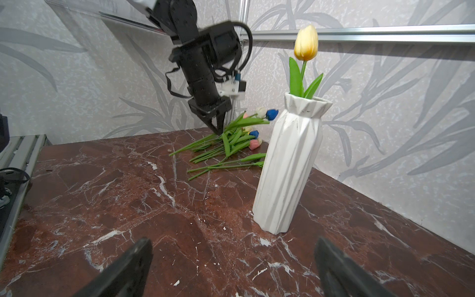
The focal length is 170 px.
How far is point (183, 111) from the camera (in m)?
0.78
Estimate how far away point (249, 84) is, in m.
0.82
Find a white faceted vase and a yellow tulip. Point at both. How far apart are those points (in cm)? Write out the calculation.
White faceted vase: pixel (296, 139), depth ~ 25.8 cm
Yellow tulip: pixel (305, 50), depth ~ 25.2 cm
Offset in the image plane ~ 12.7 cm
Depth offset = 25.8 - 25.2 = 0.6 cm
Distance = sqrt(offset in the image plane**2 + depth offset**2) = sqrt(12.7**2 + 0.6**2) = 12.7 cm
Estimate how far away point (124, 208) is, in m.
0.33
